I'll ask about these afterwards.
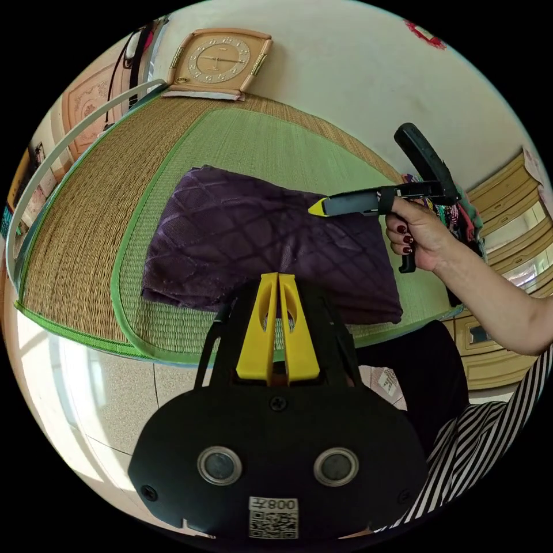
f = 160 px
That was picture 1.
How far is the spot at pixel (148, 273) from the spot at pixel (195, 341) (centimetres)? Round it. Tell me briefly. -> approx 13 centimeters
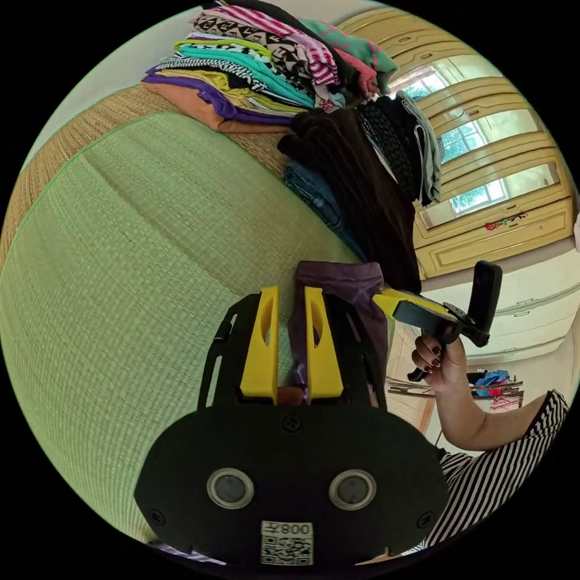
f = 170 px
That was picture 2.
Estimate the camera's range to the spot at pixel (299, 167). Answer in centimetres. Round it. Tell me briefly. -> 27 centimeters, roughly.
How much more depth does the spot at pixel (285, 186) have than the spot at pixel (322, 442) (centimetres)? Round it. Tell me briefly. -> Around 26 centimeters deeper.
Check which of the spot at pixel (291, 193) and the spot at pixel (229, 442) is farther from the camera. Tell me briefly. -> The farther one is the spot at pixel (291, 193).
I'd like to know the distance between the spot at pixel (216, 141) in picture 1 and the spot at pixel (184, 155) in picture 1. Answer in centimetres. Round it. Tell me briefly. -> Best guess: 12 centimeters.
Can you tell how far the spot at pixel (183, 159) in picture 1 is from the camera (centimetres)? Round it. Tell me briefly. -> Estimated at 31 centimeters.
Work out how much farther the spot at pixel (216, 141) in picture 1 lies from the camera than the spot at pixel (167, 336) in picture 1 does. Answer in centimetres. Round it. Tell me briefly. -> I'd say 15 centimeters.
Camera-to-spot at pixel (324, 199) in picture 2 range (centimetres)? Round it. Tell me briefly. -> 30 centimeters.
